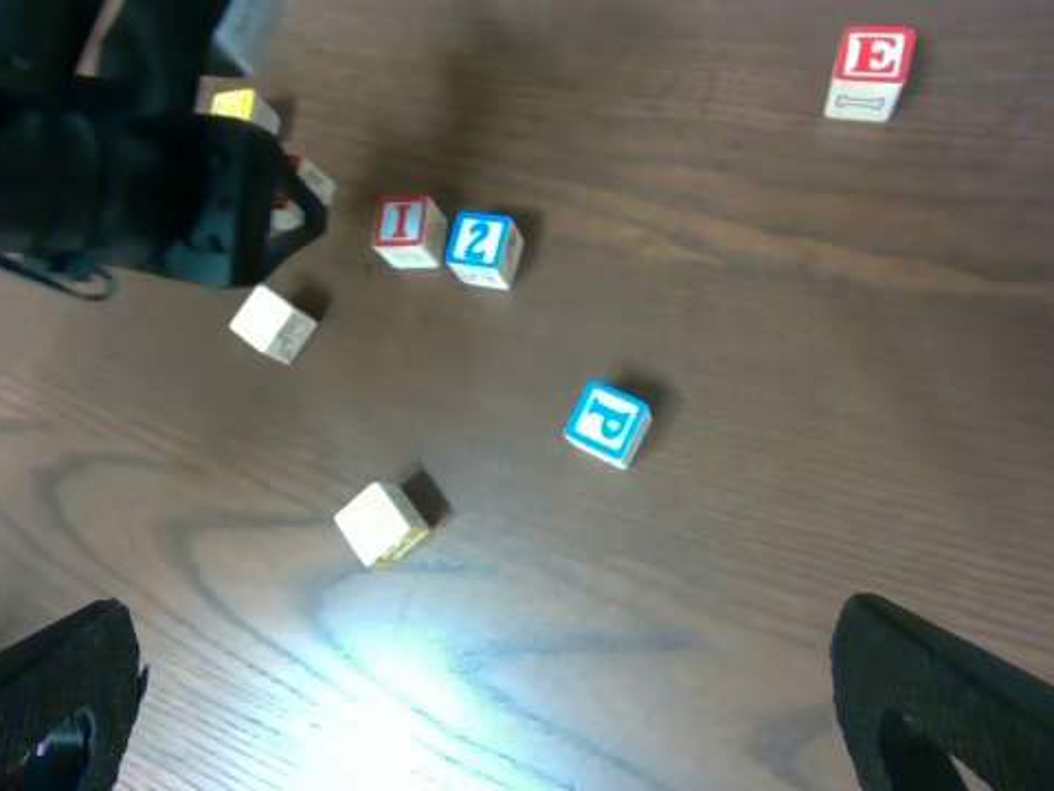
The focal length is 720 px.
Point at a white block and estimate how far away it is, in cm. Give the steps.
Pixel: (273, 326)
Opposite edges: (244, 306), (302, 346)
Span in the image = sqrt((302 - 244)^2 + (346 - 306)^2) = 70 px
Actual span: about 3.9 cm
Depth = focal length * actual span / span in the image = 720 * 3.9 / 70 = 40.1 cm
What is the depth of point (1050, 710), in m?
0.064
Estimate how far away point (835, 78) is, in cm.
33.1
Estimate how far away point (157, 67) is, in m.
0.237
